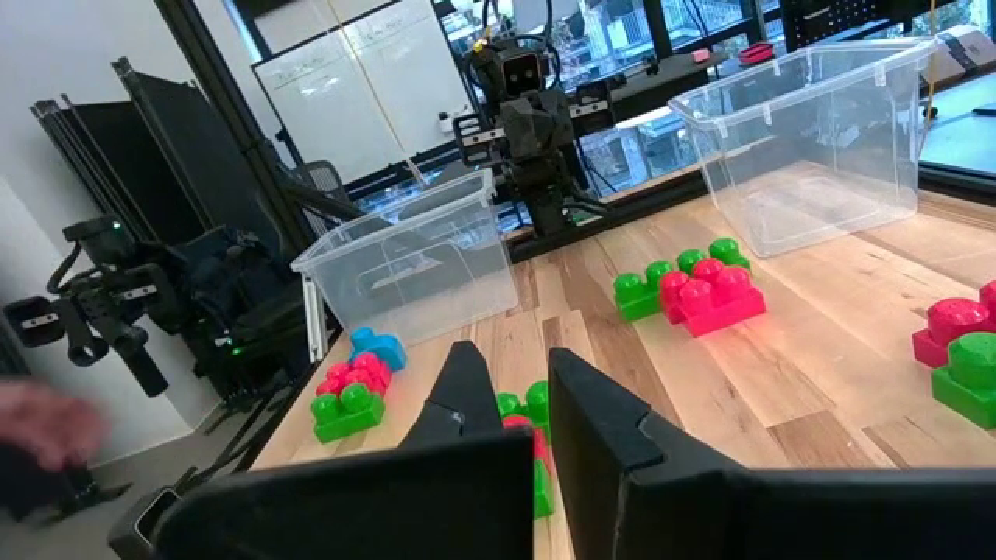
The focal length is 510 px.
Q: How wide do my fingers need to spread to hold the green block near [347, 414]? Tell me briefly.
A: Something like 3.7 cm.
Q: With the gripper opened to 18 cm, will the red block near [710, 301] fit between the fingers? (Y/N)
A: Y
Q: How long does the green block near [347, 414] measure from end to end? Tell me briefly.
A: Somewhere around 6.6 cm.
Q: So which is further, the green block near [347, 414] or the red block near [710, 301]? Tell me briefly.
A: That would be the green block.
